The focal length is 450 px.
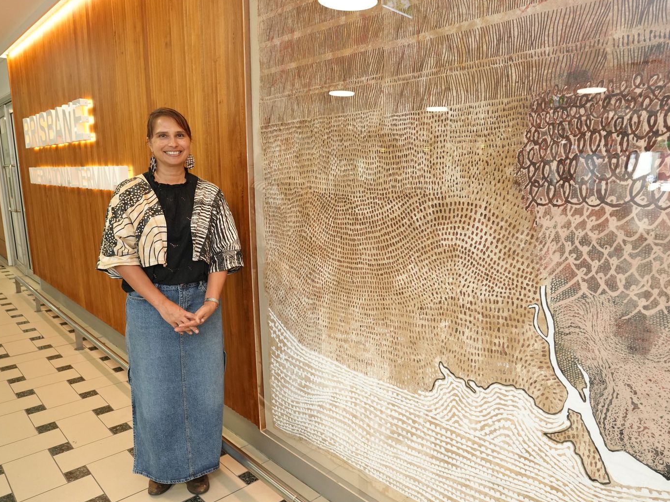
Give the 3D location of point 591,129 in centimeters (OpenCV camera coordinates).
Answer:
(72, -34, 121)

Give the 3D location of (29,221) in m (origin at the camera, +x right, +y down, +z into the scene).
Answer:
(-4.63, -0.43, 7.52)

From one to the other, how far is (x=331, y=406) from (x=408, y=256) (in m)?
0.95

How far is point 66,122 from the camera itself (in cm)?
516

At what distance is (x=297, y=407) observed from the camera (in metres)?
2.50

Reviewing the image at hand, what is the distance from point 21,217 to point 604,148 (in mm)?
9646

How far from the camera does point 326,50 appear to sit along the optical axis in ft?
6.66

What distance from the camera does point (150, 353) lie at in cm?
241

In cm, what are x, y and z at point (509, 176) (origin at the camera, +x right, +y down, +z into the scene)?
(56, -24, 139)

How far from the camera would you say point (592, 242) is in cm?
121

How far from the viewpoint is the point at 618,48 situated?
115 centimetres

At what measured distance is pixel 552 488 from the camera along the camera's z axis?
137 cm

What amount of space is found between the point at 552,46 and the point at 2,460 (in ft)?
12.4

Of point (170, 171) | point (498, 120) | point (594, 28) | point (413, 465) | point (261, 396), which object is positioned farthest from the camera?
point (261, 396)

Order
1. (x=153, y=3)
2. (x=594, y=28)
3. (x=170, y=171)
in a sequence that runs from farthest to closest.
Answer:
(x=153, y=3) → (x=170, y=171) → (x=594, y=28)

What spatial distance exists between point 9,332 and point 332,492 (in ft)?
16.1

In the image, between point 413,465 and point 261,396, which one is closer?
point 413,465

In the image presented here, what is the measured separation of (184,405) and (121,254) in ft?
2.94

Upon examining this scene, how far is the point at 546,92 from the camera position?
129 centimetres

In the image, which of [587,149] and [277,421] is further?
[277,421]

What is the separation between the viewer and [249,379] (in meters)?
2.97

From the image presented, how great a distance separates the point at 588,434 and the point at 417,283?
0.77 m

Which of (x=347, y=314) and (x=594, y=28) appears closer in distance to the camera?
(x=594, y=28)
